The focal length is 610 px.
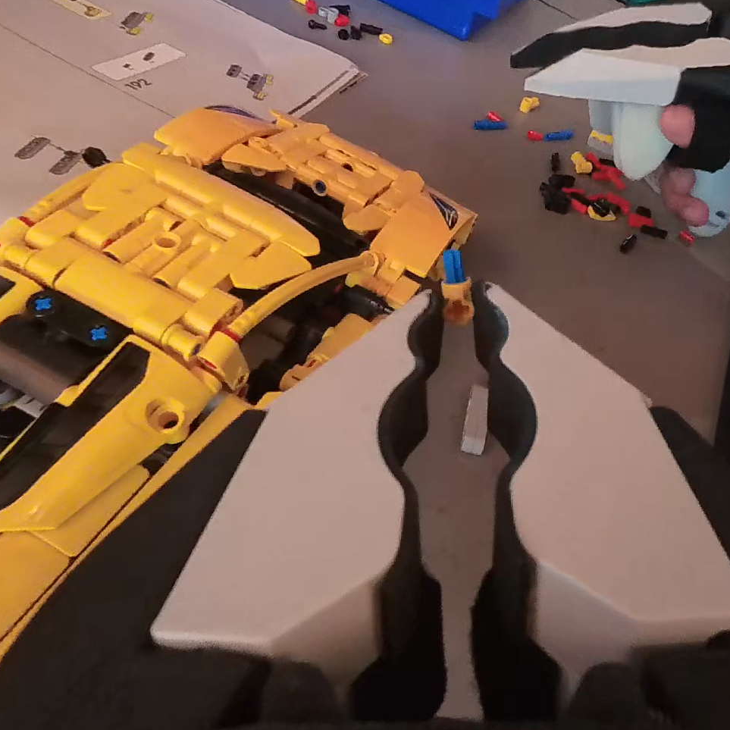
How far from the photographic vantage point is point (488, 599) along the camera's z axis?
0.651ft

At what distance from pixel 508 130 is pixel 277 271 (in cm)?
27.5

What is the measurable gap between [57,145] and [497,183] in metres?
0.219

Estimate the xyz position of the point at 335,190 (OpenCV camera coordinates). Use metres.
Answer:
(-0.010, -0.072, 0.252)

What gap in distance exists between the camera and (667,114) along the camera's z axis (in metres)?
0.250

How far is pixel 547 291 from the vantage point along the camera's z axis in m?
0.301

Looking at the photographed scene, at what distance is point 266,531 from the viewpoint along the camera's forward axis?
78mm

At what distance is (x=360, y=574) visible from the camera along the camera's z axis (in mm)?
71

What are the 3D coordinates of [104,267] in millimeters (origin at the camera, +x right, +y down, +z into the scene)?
(-66, -26, 173)

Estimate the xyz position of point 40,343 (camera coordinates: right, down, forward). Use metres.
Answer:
(-0.075, -0.006, 0.161)

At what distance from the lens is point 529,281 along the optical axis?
0.303 m

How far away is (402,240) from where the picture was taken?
0.231 meters

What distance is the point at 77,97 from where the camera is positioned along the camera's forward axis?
31.6 cm

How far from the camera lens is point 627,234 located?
1.136ft
